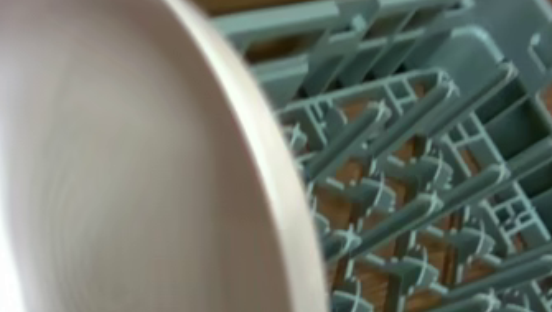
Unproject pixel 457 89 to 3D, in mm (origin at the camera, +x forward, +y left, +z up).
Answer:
(402, -131, 47)

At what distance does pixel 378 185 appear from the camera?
32.0 cm

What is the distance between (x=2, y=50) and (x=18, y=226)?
62 millimetres

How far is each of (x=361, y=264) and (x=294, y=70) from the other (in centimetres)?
12.0

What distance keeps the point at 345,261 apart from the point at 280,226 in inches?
8.64

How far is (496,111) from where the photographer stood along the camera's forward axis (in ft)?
1.288

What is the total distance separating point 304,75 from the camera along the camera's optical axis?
31.1 cm

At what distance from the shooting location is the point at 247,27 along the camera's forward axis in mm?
250

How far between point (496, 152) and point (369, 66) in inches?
4.78

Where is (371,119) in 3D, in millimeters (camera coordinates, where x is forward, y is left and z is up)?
(267, -46, 17)

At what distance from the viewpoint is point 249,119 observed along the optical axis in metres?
0.100

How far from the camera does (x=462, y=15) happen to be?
1.185ft

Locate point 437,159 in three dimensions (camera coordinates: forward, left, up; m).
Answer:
(0.354, -0.104, -0.003)

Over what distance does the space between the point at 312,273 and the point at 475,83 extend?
335mm

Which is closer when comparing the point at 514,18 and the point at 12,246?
the point at 12,246

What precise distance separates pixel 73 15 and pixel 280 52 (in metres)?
0.160

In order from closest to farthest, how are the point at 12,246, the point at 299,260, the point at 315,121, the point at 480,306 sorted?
1. the point at 299,260
2. the point at 12,246
3. the point at 480,306
4. the point at 315,121

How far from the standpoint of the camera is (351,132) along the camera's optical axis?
0.282m

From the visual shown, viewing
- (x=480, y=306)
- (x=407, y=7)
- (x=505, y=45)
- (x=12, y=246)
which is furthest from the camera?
(x=505, y=45)

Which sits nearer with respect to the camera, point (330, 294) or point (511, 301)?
point (330, 294)

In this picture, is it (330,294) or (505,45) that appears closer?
(330,294)

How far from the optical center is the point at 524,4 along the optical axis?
357mm

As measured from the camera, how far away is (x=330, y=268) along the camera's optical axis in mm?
307
